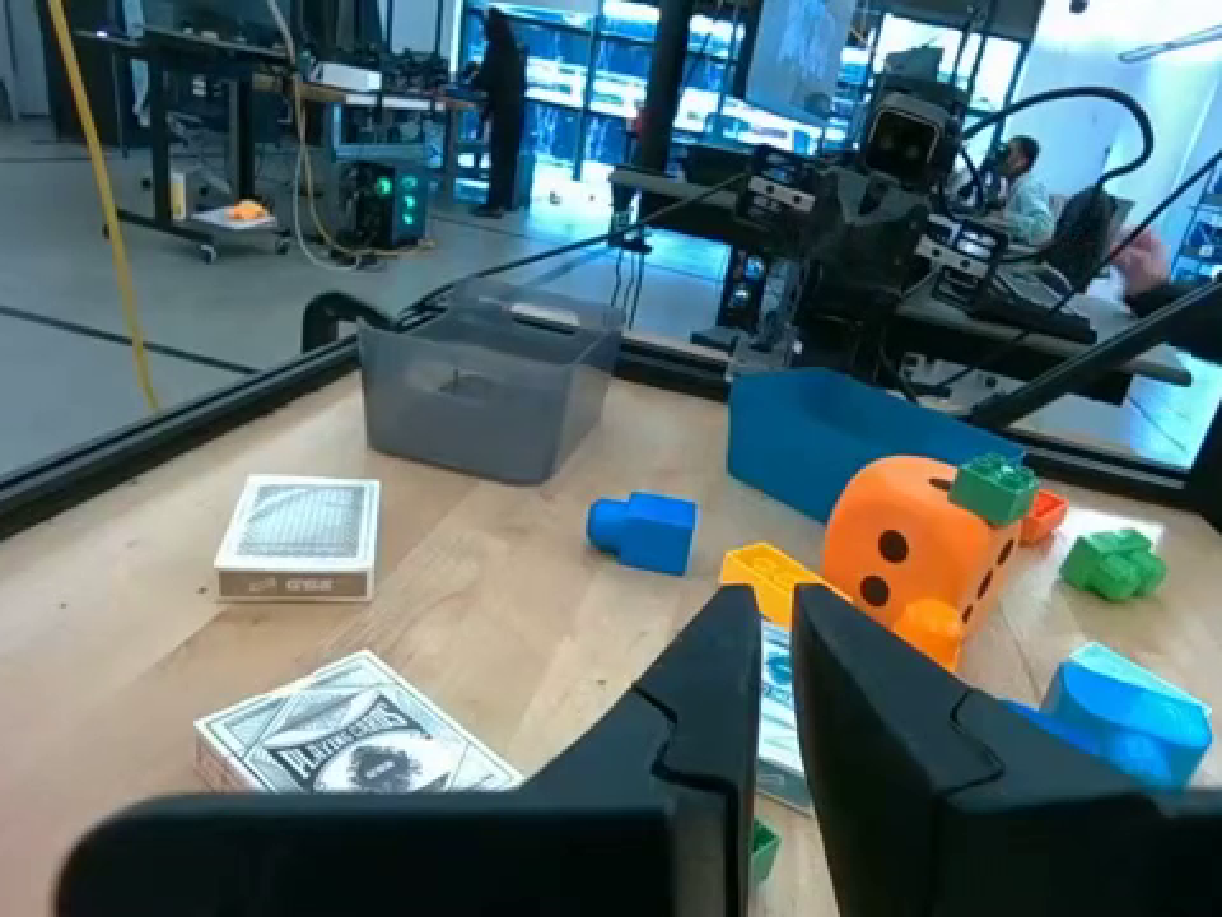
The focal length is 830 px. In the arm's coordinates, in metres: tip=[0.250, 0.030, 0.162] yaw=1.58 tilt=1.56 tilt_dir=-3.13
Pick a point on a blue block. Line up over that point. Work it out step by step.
Blue block: at (640, 526)
Where the gripper would land: below the image
Offset right in the image ≈ -0.014 m
Offset up in the image ≈ 0.312 m
Image right, in the arm's axes = (cos(yaw), sin(yaw)) = (cos(1.58), sin(1.58)) = (-0.009, 1.000)
Image up, in the arm's axes = (-sin(yaw), cos(yaw)) = (-1.000, -0.009)
Move = offset right × image right + offset up × image up = -0.014 × (-0.009, 1.000) + 0.312 × (-1.000, -0.009) = (-0.312, -0.017) m
Goal = tip + move = (0.250, 0.030) + (-0.312, -0.017) = (-0.062, 0.013) m
Length of the move = √((-0.312)² + (-0.017)²) = 0.312 m
Lined up before the move (within 0.02 m)? 0.312 ≥ 0.02, so no
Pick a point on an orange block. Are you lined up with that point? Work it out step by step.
Orange block: at (917, 556)
Where the gripper would land: below the image
Offset right in the image ≈ 0.123 m
Offset up in the image ≈ 0.271 m
Image right, in the arm's axes = (cos(yaw), sin(yaw)) = (cos(1.58), sin(1.58)) = (-0.009, 1.000)
Image up, in the arm's axes = (-sin(yaw), cos(yaw)) = (-1.000, -0.009)
Move = offset right × image right + offset up × image up = 0.123 × (-0.009, 1.000) + 0.271 × (-1.000, -0.009) = (-0.272, 0.121) m
Goal = tip + move = (0.250, 0.030) + (-0.272, 0.121) = (-0.022, 0.151) m
Length of the move = √((-0.272)² + 0.121²) = 0.298 m
Lined up (within 0.02 m)? 0.298 ≥ 0.02, so no
